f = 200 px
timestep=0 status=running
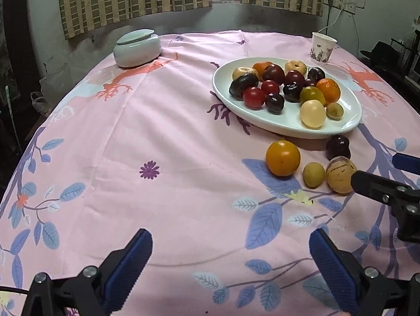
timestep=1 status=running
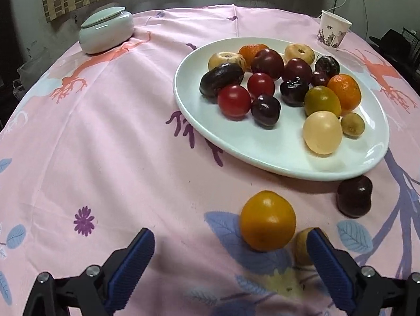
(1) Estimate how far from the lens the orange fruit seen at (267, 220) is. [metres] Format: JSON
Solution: {"value_m": 0.119}
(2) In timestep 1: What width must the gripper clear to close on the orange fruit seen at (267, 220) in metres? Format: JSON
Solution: {"value_m": 0.038}
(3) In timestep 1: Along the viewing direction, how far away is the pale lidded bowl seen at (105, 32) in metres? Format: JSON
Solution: {"value_m": 0.281}
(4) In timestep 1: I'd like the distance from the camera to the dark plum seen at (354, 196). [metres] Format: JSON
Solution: {"value_m": 0.138}
